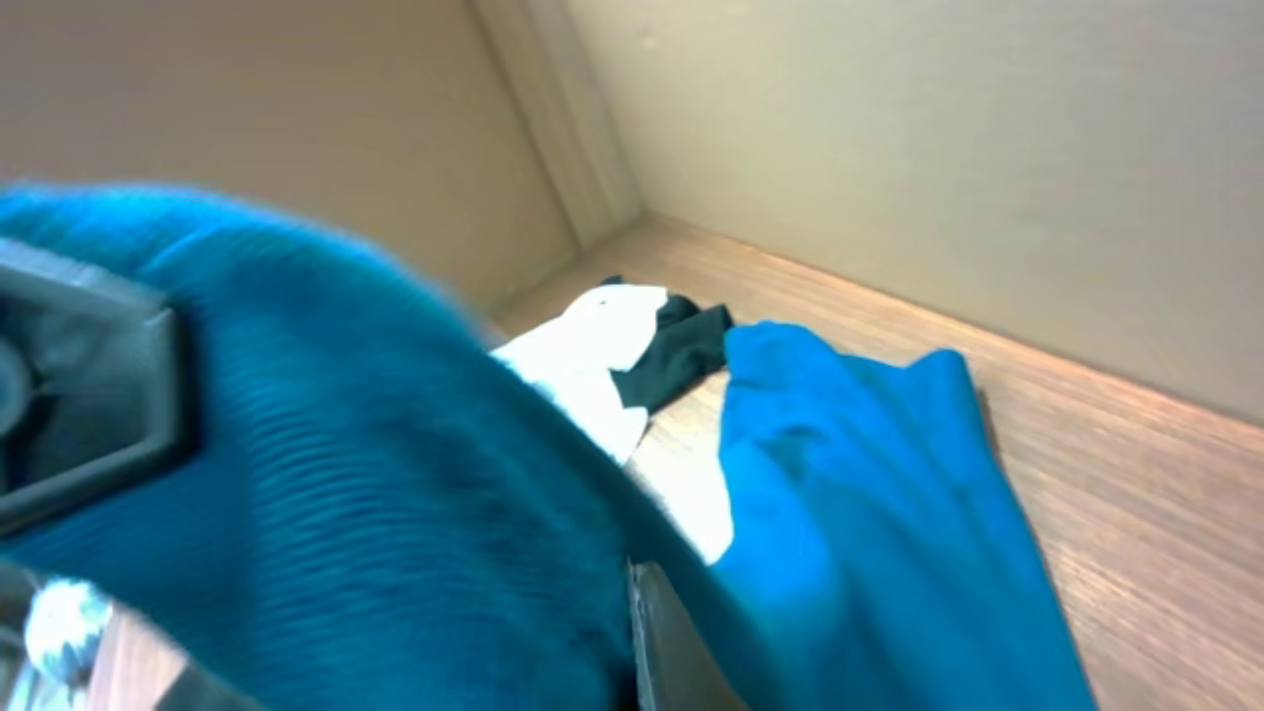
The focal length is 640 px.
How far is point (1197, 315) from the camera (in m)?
0.359
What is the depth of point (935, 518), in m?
0.371
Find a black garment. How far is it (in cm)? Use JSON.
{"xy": [682, 358], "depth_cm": 59.8}
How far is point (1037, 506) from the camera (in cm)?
38.4
